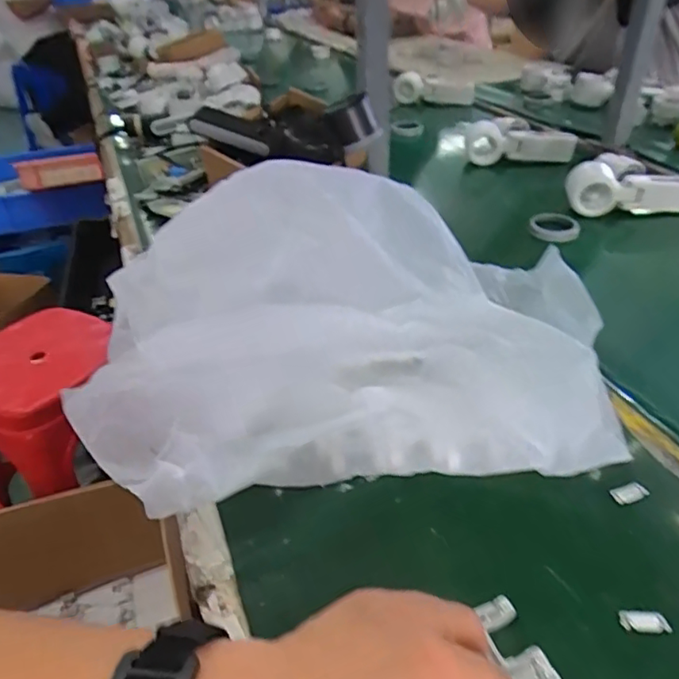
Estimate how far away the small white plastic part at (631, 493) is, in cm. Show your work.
Edge pixels: (613, 499), (645, 488)
Real size ≈ 2.2 cm
Apparent size = √((645 - 613)² + (499 - 488)²) = 34 px
Focal length ≈ 560 px
Distance from the camera = focal length · real size / apparent size = 560 · 2.2 / 34 = 36.2 cm
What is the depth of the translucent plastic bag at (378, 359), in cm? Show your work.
Edge pixels: (60, 395), (597, 337)
Real size ≈ 42.6 cm
Apparent size = √((597 - 60)² + (395 - 337)²) = 540 px
Distance from the camera = focal length · real size / apparent size = 560 · 42.6 / 540 = 44.2 cm
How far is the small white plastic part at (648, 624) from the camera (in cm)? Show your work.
Edge pixels: (618, 621), (669, 624)
Real size ≈ 2.8 cm
Apparent size = √((669 - 618)² + (624 - 621)²) = 51 px
Distance from the camera = focal length · real size / apparent size = 560 · 2.8 / 51 = 30.7 cm
